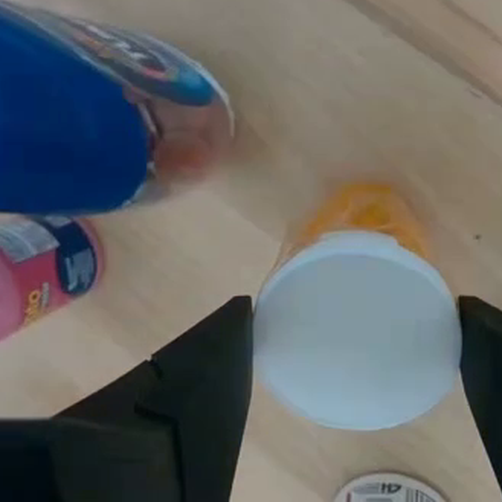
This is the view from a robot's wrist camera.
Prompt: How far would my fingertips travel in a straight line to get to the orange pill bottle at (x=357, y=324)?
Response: 3 millimetres.

